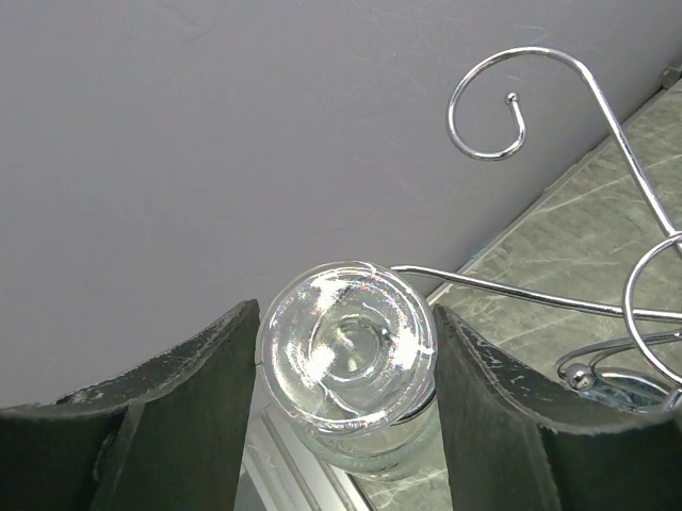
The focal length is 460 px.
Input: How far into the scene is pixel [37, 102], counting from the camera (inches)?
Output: 9.1
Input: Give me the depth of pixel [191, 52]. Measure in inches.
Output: 9.9
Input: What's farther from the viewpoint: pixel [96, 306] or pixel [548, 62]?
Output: pixel [548, 62]
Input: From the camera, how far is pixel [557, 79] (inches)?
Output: 17.2
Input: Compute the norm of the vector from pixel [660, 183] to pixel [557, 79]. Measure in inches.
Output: 6.6
